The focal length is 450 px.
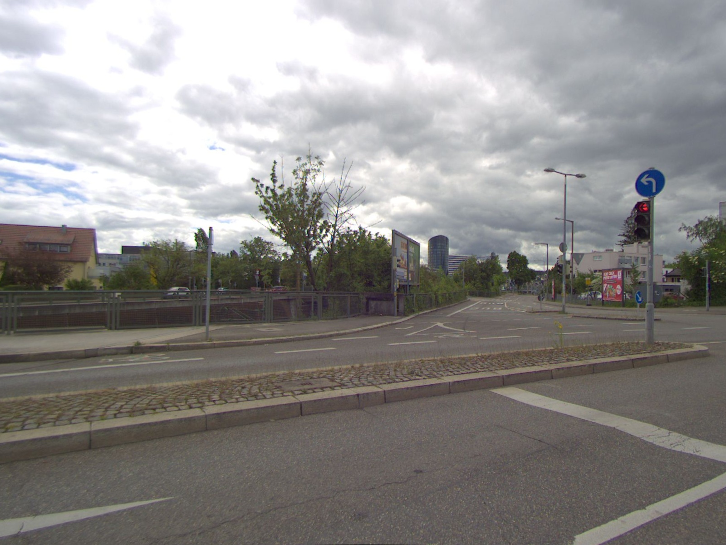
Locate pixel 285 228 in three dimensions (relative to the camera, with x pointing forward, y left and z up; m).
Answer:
(17.17, 2.97, 1.61)

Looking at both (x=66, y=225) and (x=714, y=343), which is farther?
(x=66, y=225)

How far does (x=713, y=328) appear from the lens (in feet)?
46.9

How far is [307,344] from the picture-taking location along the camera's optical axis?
1095cm

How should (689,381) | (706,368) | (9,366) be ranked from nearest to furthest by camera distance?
1. (689,381)
2. (706,368)
3. (9,366)

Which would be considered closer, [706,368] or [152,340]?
[706,368]

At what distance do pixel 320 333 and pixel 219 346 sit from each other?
3.36m

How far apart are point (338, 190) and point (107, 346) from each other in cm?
1245

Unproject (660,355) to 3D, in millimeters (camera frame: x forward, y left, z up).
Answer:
(8556, -5756, -1544)

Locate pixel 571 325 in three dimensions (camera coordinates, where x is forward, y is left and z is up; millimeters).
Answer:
(15511, -7304, -1776)

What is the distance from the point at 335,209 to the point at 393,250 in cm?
401

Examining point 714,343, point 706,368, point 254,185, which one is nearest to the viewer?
point 706,368

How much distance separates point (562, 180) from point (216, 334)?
23152 mm

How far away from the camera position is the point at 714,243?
34.7m

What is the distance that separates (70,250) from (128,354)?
66846 mm

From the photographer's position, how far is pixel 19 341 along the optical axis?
10299 millimetres

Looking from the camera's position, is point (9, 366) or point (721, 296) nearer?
point (9, 366)

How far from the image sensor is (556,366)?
23.3 ft

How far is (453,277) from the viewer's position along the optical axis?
62734mm

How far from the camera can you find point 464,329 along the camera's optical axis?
566 inches

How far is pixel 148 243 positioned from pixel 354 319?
221ft

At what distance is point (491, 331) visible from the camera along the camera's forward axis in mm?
13780

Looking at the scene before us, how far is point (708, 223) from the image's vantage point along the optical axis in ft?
112
